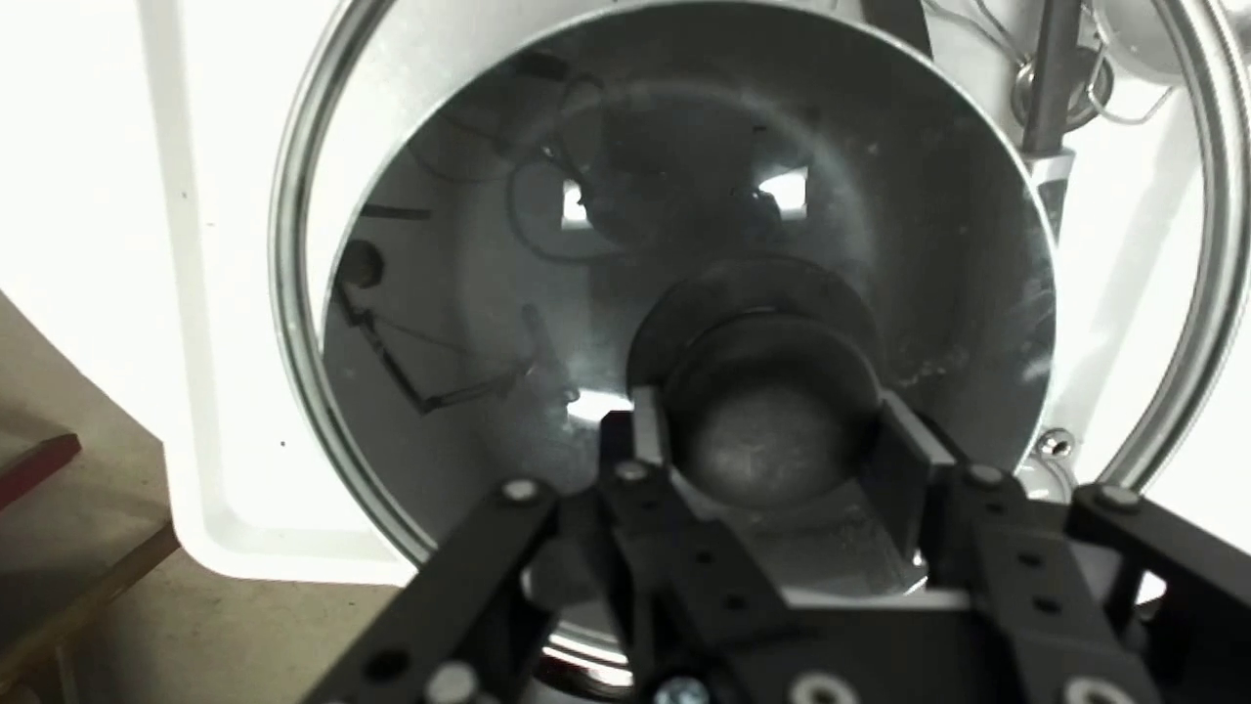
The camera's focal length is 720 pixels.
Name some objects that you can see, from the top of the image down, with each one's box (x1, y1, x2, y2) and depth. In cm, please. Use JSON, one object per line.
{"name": "white plastic tray", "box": [151, 0, 1251, 584], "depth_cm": 37.7}
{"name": "red wooden stick", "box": [0, 433, 81, 510], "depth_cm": 111.2}

